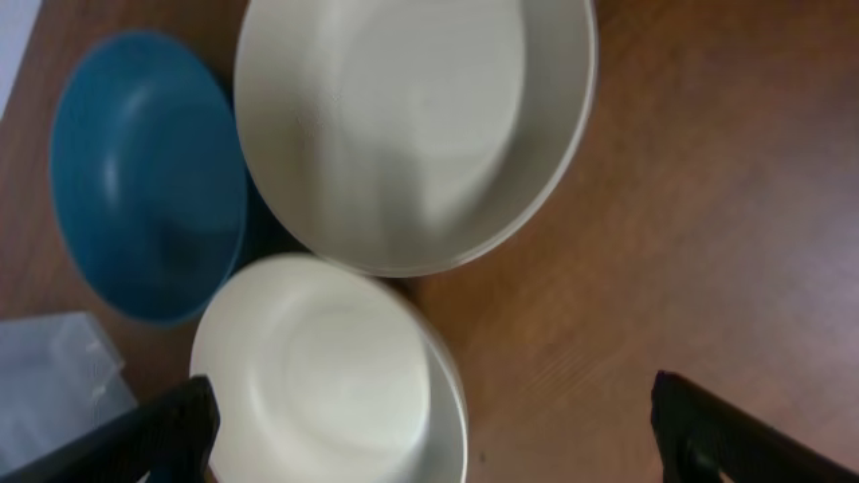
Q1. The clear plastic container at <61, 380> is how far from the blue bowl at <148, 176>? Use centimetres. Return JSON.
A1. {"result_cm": 24.5}

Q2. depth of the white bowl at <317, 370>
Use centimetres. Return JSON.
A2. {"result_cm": 31.7}

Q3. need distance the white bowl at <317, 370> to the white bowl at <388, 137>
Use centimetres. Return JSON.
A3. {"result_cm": 17.5}

